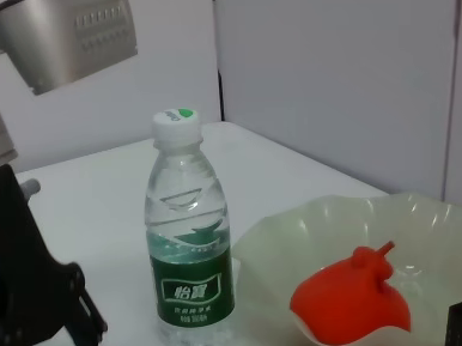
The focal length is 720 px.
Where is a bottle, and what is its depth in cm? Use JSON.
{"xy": [190, 246], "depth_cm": 49.4}
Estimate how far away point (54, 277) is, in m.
0.413
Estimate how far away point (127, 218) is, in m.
0.767
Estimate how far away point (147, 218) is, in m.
0.502
